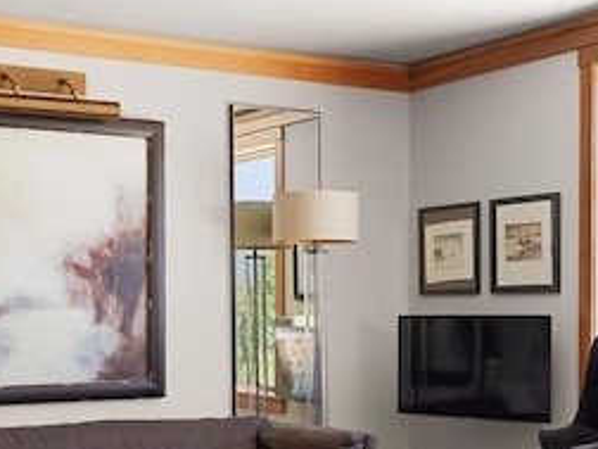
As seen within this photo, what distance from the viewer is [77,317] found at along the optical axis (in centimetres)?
584

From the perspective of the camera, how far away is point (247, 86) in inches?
258

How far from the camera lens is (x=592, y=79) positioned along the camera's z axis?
5.98m

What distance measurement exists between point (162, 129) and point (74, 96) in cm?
51

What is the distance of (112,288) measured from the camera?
5962 millimetres

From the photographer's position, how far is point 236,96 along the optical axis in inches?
257

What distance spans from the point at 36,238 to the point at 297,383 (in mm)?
1677

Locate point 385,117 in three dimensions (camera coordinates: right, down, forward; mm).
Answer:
(488, -603, 7046)

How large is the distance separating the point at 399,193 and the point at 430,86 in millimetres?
622

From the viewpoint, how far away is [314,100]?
6.77 m

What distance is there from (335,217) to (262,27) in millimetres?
1002

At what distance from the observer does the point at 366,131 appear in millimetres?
6960

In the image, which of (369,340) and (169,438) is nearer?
(169,438)

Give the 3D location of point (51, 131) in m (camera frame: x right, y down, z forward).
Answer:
(-1.20, -0.45, 5.85)

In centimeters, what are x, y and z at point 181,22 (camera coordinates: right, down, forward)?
(-57, -97, 595)

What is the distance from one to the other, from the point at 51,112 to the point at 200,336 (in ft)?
4.55

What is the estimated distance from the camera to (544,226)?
20.3ft

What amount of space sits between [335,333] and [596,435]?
1841 mm

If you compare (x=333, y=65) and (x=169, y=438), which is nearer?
(x=169, y=438)

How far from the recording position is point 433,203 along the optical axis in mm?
6928
